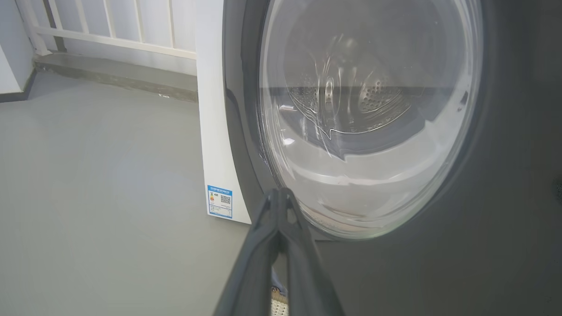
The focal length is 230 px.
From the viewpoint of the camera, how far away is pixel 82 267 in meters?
0.484

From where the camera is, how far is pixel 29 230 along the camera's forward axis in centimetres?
52.9

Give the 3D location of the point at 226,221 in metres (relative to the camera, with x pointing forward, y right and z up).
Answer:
(0.638, -0.151, -0.177)

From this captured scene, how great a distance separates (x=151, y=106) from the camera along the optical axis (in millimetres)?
1129

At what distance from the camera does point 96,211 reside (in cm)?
60.1

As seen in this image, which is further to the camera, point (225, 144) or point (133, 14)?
point (133, 14)

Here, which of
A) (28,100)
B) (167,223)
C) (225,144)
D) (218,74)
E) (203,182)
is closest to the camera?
(218,74)

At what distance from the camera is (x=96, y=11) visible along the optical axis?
1079mm

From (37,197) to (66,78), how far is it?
1019 millimetres

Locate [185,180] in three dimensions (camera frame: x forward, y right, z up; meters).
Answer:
(0.743, -0.307, -0.074)

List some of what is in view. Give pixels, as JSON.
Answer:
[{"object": "washing machine door", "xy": [368, 131]}]

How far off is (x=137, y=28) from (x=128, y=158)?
2.411 ft

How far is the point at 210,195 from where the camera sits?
578 millimetres

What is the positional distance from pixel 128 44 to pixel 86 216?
0.970 metres

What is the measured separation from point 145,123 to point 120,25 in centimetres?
56.3

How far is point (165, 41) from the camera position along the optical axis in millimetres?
1123

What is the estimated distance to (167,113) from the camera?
1073 mm

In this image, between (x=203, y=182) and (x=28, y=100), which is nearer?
(x=203, y=182)
